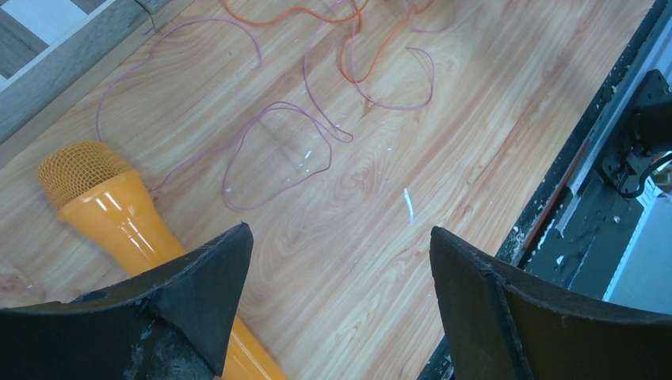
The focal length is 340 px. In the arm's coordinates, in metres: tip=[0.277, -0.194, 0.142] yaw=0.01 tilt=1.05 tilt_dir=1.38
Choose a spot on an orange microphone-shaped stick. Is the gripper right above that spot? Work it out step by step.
Orange microphone-shaped stick: at (97, 191)
Spot straight below the gripper: (283, 233)
Gap right in the image ≈ -0.116 m
Gap up in the image ≈ 0.021 m
Image right, in the arm's axes = (cos(yaw), sin(yaw)) = (cos(0.01), sin(0.01)) = (1.000, 0.010)
Image up, in the arm's axes = (-sin(yaw), cos(yaw)) = (-0.010, 1.000)
Move = gap right · image right + gap up · image up = -0.116 · (1.000, 0.010) + 0.021 · (-0.010, 1.000) = (-0.116, 0.020) m
Goal = tip + move = (0.277, -0.194) + (-0.116, 0.020) = (0.161, -0.174) m
Distance to move = √((-0.116)² + 0.020²) = 0.118 m
Lined up (within 0.02 m)? 0.118 ≥ 0.02, so no
